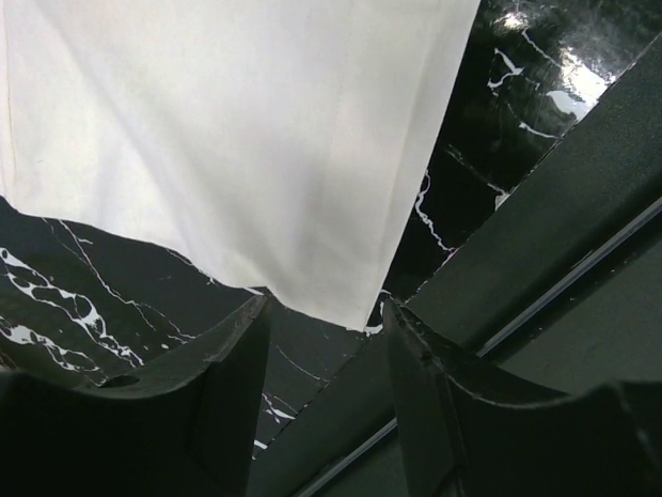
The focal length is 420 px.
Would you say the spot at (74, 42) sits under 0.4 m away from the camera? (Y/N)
Y
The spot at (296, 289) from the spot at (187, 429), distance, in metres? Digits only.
0.123
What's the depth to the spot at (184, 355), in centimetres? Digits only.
8.9
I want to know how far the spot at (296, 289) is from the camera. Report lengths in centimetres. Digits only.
18.8
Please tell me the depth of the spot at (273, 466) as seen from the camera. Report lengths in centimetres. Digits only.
24.2
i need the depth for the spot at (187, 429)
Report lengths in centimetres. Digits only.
6.6
